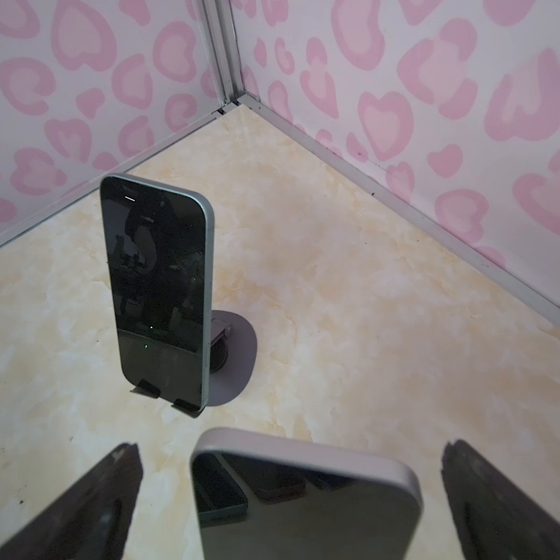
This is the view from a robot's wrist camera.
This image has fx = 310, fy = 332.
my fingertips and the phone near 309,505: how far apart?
roughly 0.015 metres
